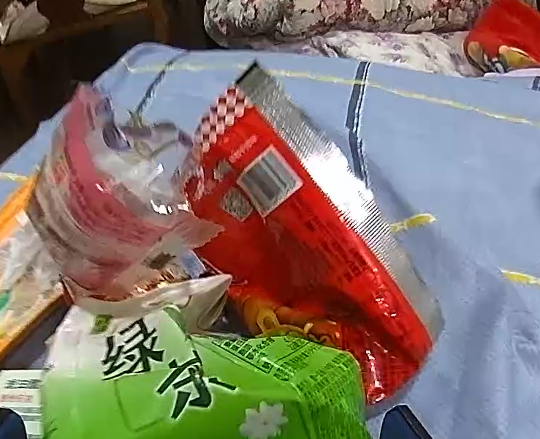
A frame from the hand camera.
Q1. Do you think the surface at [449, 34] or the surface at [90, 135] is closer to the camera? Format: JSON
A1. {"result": "surface at [90, 135]"}

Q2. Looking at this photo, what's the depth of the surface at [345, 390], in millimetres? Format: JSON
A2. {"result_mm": 112}

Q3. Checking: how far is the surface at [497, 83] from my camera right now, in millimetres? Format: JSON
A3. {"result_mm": 328}

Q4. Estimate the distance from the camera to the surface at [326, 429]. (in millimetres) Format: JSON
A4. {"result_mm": 107}

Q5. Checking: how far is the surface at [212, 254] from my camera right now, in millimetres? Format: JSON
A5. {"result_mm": 159}

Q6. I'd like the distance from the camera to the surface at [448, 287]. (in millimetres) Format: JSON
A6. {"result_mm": 173}

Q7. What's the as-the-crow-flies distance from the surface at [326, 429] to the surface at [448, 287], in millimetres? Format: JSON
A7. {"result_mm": 92}

